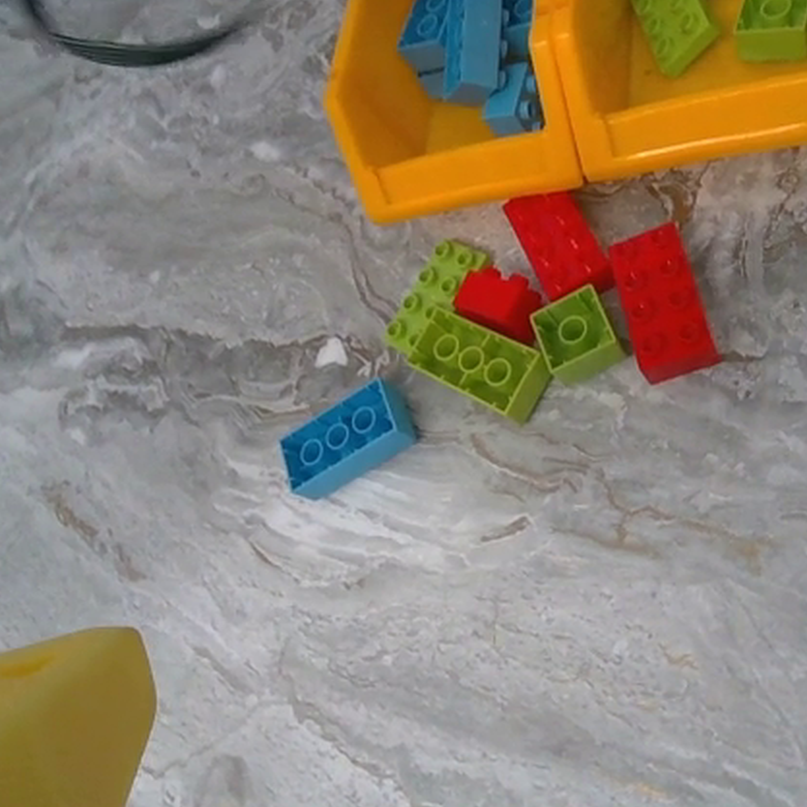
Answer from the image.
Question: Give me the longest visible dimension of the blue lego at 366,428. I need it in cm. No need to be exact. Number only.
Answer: 7

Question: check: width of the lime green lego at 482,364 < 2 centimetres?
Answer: No

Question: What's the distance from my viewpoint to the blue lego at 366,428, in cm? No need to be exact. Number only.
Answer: 37

